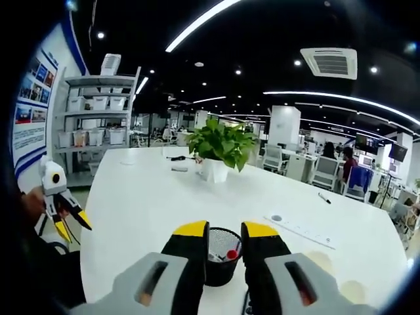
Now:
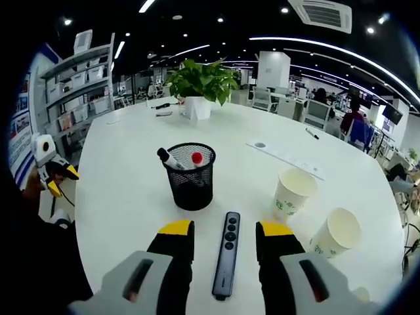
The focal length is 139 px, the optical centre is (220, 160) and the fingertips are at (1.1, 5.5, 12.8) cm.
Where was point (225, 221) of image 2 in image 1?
[245, 299]
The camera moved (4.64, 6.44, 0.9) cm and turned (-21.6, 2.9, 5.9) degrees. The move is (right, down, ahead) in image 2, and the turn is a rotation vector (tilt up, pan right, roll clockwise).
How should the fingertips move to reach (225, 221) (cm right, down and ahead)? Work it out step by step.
Match in image 1: (245, 299)
Lens distortion: too large to triangulate
Estimated depth ≈ 21.4 cm
Right of the camera ≈ 0.8 cm
Down from the camera ≈ 10.1 cm
Offset = (right, down, depth) - fingertips = (0.8, 10.1, 21.4) - (1.1, 5.5, 12.8) = (-0.3, 4.6, 8.6) cm
Would closing now pinch that exact spot? no
